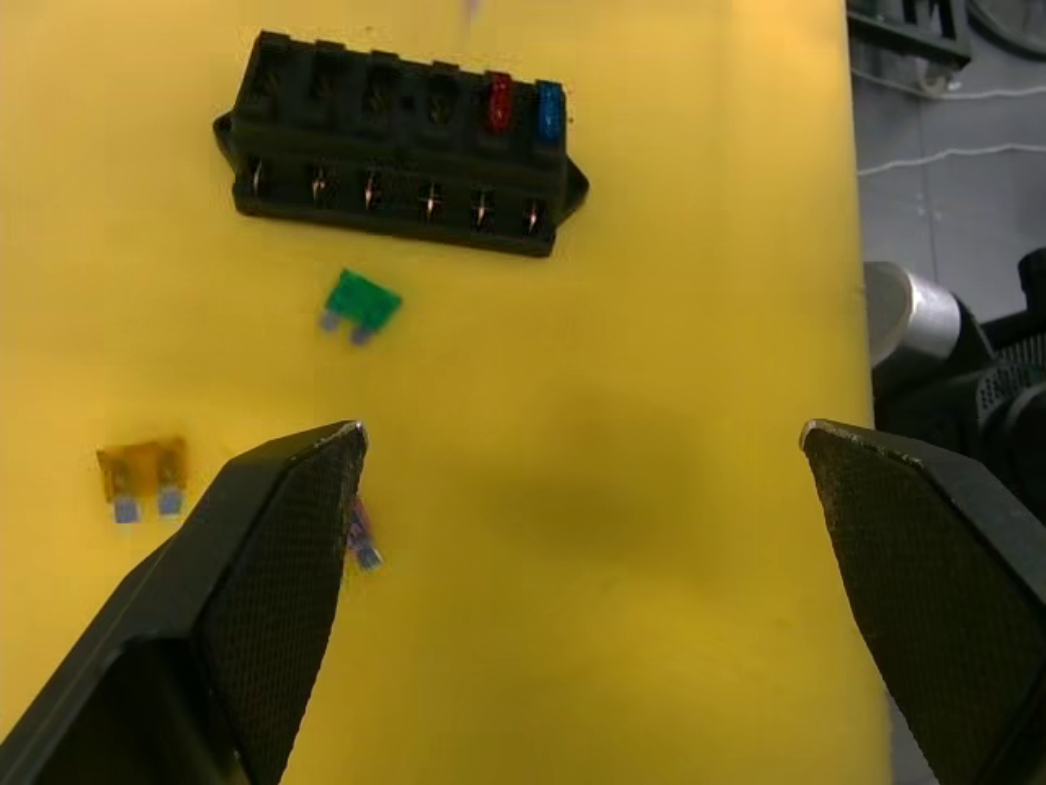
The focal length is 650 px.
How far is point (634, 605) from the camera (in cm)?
15.6
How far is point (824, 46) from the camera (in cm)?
26.9
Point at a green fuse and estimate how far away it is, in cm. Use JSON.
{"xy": [357, 301], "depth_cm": 17.6}
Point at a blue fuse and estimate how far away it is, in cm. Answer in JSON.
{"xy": [549, 90], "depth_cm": 17.8}
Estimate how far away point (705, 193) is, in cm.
22.1
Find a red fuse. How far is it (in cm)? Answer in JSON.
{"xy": [499, 102], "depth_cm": 17.2}
